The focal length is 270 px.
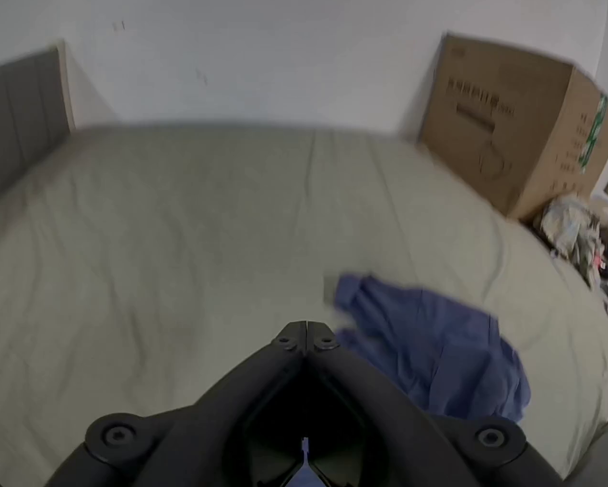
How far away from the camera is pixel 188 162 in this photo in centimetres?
64.7

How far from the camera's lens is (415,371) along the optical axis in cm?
29.9

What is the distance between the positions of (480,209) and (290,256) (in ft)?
1.899

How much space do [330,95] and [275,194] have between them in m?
0.590

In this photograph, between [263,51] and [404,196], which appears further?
[263,51]

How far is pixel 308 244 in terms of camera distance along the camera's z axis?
48.0 cm

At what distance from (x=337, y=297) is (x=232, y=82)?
848 mm

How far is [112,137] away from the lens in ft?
2.400

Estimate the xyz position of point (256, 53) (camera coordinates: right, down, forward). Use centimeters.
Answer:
(-17.1, -65.6, 77.8)

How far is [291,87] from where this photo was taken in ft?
2.906

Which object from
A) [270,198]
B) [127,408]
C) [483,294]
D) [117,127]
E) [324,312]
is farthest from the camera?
[117,127]

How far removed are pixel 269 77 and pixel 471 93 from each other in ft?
2.409

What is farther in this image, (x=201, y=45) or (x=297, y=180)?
(x=201, y=45)

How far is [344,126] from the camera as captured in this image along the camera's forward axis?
1.020 meters

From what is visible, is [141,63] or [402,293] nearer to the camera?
[402,293]

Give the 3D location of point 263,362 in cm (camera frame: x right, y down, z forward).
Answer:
(-1.3, 3.9, 8.4)

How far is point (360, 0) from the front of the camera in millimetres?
676

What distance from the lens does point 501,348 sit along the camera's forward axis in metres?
0.323

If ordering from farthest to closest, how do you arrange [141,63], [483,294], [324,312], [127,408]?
[141,63], [483,294], [324,312], [127,408]

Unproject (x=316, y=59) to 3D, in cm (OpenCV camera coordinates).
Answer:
(4.4, -65.6, 82.1)

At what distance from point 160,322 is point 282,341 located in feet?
0.990

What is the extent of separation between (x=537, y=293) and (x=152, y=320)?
0.710 m

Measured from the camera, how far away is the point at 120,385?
250mm
